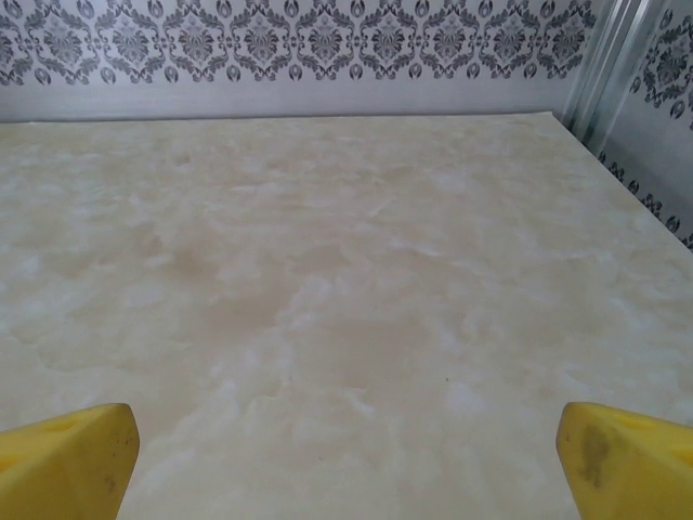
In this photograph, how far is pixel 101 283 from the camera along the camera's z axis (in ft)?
0.84

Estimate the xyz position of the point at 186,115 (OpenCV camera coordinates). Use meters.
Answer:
(-0.164, -0.153, 0.435)

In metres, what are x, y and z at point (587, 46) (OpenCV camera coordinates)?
(0.241, -0.219, 0.422)

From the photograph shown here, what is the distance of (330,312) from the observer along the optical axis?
0.24 metres

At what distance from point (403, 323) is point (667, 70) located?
34.8 centimetres

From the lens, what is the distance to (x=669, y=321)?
24.3 cm

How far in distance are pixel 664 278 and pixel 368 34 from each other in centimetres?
31.9

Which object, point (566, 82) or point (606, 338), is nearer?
point (606, 338)

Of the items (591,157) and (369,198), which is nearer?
(369,198)

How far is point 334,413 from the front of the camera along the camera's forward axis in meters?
0.20

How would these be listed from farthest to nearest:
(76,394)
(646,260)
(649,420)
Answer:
(646,260), (76,394), (649,420)

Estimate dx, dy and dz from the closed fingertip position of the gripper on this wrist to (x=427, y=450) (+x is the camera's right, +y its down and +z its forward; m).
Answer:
(0.035, 0.046, 0.093)

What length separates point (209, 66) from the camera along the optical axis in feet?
1.33

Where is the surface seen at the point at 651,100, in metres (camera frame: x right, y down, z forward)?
(0.281, -0.152, 0.389)

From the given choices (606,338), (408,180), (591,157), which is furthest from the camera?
(591,157)

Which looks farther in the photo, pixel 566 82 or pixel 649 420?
pixel 566 82

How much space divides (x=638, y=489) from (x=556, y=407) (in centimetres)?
14.4

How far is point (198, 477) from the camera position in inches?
6.93

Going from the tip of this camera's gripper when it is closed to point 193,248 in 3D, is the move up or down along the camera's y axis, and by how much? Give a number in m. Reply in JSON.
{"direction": "up", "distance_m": 0.046}

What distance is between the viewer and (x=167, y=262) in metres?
0.27

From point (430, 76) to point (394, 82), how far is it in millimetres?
37

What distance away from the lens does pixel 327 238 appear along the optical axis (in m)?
0.29

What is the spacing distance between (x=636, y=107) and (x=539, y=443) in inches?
14.60

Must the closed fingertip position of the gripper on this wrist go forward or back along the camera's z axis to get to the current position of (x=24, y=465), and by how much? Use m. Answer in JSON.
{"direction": "back", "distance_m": 0.028}

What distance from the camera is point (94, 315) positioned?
239 millimetres

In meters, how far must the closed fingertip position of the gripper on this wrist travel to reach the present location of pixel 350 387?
0.12

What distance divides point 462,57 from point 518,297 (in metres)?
0.28
